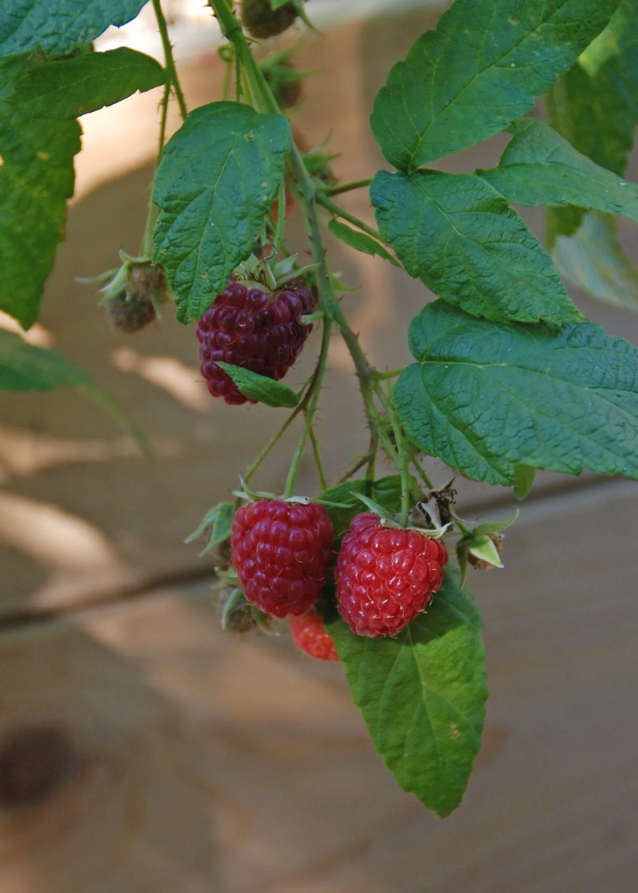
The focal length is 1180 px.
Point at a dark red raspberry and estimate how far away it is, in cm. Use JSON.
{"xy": [253, 333], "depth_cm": 19.6}
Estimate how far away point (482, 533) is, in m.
0.205
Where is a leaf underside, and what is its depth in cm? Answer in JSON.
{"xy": [424, 694], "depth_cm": 20.6}
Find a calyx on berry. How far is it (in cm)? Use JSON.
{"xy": [413, 519], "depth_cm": 20.3}
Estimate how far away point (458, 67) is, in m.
0.190
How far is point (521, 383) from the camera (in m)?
0.183
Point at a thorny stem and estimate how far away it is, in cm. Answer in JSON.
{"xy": [310, 410], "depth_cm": 19.7}
